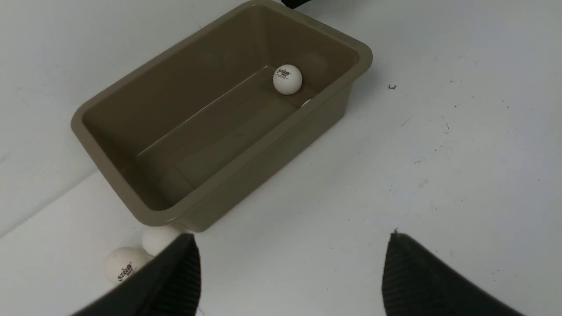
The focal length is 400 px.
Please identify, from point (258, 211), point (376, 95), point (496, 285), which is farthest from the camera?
point (376, 95)

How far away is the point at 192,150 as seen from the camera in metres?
0.523

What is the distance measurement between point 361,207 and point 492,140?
18.4 cm

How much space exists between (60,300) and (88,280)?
33 mm

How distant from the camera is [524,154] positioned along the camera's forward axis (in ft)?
1.494

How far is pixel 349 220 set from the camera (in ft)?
1.402

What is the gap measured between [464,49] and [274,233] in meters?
0.408

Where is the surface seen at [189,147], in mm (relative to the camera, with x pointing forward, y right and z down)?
(527, -123, -21)

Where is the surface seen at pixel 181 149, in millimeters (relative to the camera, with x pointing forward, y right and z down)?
(527, -134, -19)

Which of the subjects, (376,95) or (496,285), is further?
(376,95)

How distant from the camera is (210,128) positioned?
545mm

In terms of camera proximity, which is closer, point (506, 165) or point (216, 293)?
point (216, 293)

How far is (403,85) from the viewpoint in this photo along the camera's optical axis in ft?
1.828

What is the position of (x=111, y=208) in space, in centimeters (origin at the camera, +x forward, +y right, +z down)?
(51.0, -21.8, 5.9)

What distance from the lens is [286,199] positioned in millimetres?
455

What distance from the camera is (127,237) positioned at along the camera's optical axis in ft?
1.566

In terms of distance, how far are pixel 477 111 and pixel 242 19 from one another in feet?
1.091

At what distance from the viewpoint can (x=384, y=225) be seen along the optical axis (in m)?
0.418

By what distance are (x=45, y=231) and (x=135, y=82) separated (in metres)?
0.223

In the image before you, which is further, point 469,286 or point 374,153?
point 374,153

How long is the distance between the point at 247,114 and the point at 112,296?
48.2 centimetres

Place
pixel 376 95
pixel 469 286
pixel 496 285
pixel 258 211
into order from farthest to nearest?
pixel 376 95
pixel 258 211
pixel 496 285
pixel 469 286

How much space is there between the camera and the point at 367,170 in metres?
0.468
